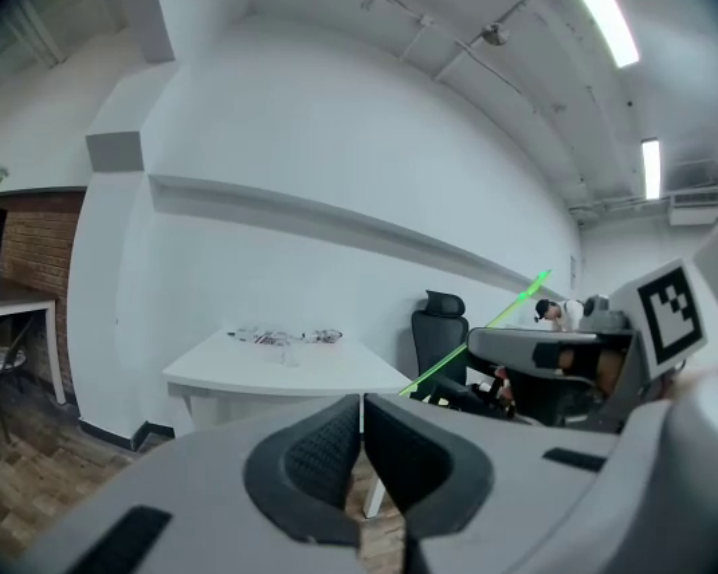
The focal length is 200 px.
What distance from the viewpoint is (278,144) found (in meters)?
0.927

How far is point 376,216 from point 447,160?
87.7 centimetres

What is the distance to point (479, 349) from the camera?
0.152m

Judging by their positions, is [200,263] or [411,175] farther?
[411,175]

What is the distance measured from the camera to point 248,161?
873 mm

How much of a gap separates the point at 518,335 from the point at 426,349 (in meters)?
1.162

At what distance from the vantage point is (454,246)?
1373 mm

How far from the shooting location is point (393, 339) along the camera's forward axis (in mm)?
1344

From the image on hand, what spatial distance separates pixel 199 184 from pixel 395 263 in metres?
1.265

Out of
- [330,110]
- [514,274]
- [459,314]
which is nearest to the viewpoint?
[330,110]

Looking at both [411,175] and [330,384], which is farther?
[411,175]

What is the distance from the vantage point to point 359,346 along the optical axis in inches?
43.72

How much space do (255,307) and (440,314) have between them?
1161 millimetres

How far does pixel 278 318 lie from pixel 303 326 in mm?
152

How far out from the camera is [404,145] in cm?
122.5

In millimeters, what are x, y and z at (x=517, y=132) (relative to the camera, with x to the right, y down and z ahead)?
(1937, -1913, 1745)

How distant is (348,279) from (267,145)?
893mm

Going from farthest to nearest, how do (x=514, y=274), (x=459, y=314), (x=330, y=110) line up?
1. (x=514, y=274)
2. (x=459, y=314)
3. (x=330, y=110)

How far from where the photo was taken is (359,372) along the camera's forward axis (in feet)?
2.388

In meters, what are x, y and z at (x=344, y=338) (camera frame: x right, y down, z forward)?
(-0.091, 0.319, 1.218)

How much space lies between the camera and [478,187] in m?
1.506

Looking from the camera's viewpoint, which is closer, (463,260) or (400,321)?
(400,321)

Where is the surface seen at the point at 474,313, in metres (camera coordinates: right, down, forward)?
(1.025, 0.230, 1.651)
